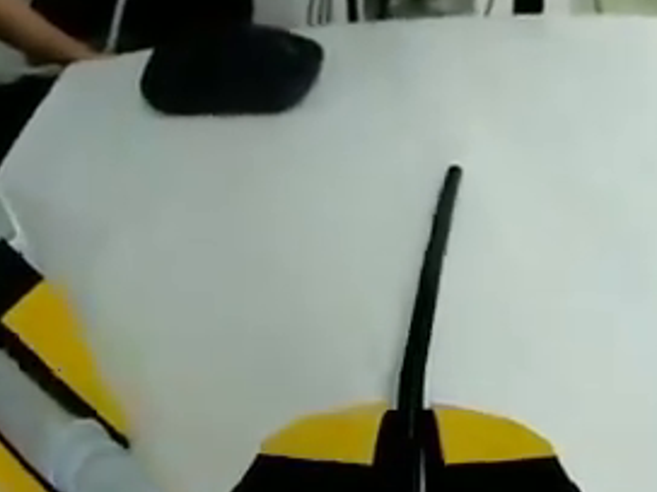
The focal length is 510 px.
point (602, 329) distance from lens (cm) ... 14.3
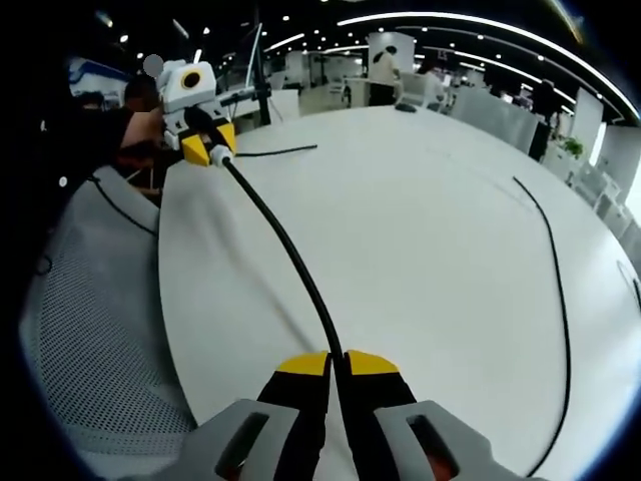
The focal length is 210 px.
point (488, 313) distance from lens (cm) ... 15.6
